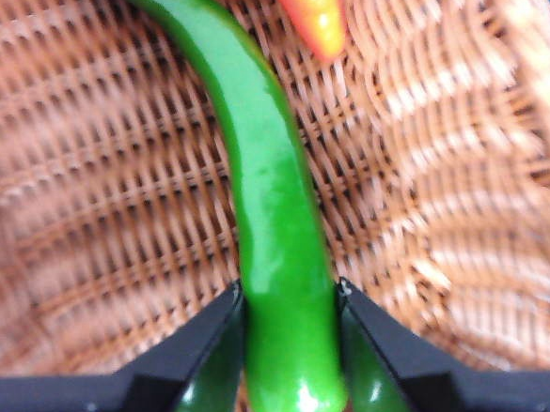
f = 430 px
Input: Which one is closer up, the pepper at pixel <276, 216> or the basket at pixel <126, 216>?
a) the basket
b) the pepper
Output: b
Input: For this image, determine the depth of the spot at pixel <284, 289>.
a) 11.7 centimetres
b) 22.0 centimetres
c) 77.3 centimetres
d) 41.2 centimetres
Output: a
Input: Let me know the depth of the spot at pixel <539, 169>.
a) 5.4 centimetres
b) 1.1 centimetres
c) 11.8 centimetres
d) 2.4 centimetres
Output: c
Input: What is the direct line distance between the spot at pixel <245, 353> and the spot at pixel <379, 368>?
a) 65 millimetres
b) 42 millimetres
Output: b
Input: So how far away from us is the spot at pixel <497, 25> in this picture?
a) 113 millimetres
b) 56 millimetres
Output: a
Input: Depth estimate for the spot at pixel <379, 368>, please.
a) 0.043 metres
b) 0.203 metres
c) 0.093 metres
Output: c
